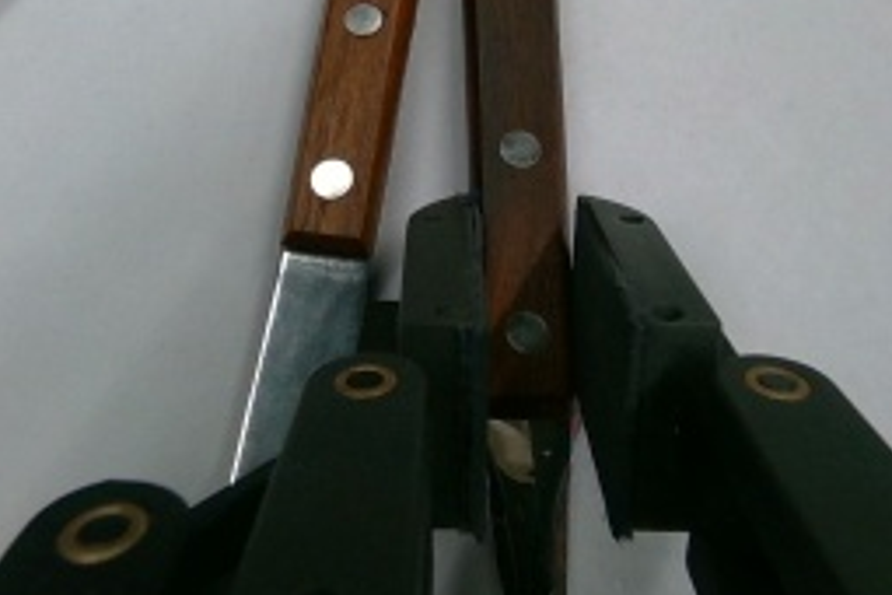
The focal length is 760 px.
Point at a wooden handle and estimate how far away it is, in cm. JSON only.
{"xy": [341, 159], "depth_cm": 11.1}
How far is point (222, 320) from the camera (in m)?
0.112
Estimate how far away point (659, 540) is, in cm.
10.2
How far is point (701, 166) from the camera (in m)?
0.121
